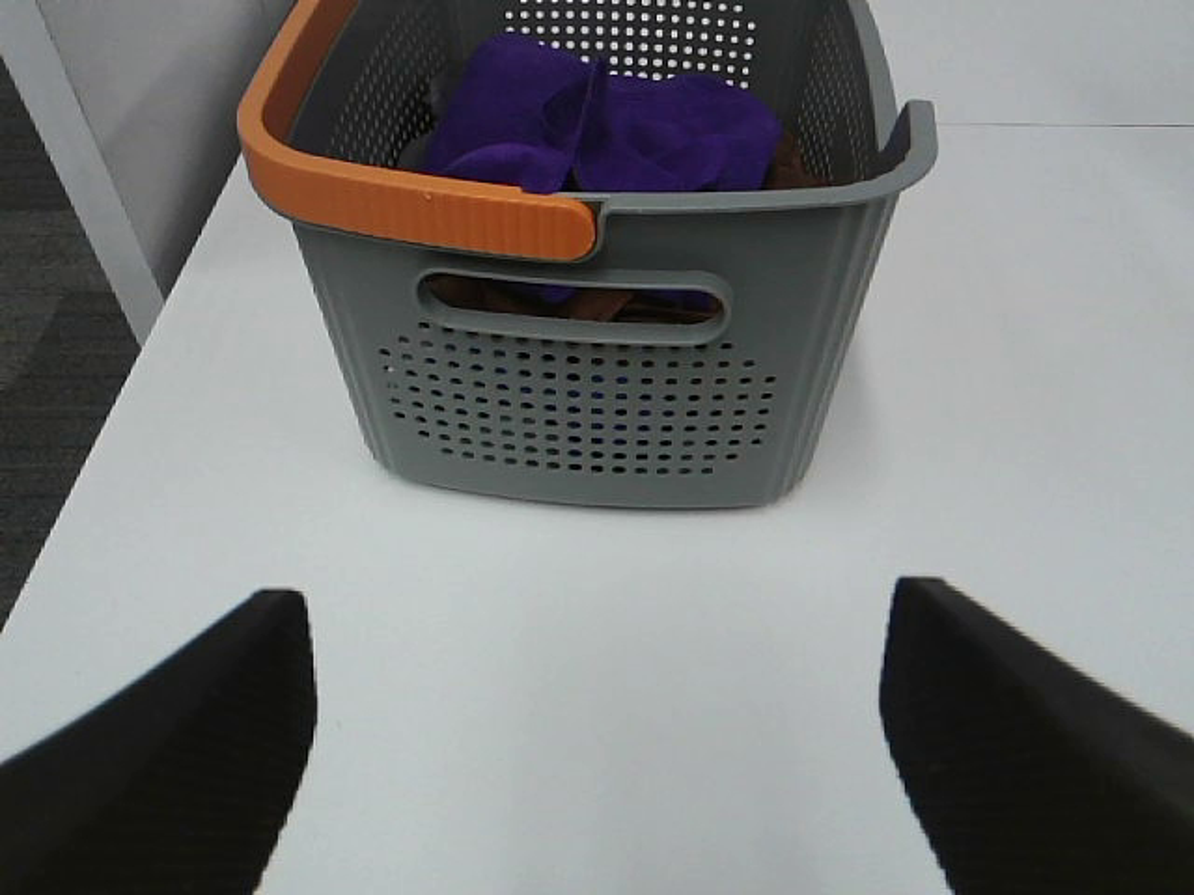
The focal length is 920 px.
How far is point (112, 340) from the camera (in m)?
1.531
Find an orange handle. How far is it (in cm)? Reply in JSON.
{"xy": [349, 196], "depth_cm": 32.8}
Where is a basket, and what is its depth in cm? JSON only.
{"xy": [512, 405], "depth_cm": 40.9}
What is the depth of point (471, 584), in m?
0.432
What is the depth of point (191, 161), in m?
0.655
